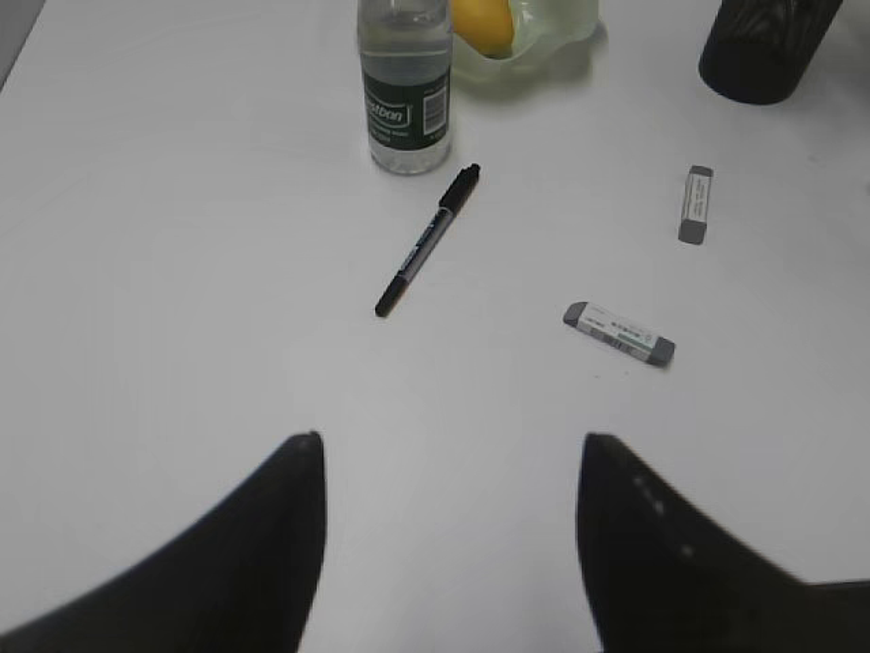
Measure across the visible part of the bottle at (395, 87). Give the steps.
True size ≈ 5.4 cm
Opposite edges: (364, 87), (449, 87)
Apparent size = 449 - 364 = 85 px
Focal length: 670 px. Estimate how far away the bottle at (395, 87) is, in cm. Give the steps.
Depth = focal length * true size / apparent size = 670 * 5.4 / 85 = 42.6 cm
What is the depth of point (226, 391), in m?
0.378
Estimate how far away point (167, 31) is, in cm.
57.4
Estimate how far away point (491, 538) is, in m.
0.333
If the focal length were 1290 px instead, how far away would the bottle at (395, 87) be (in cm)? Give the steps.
Depth = focal length * true size / apparent size = 1290 * 5.4 / 85 = 82.0 cm
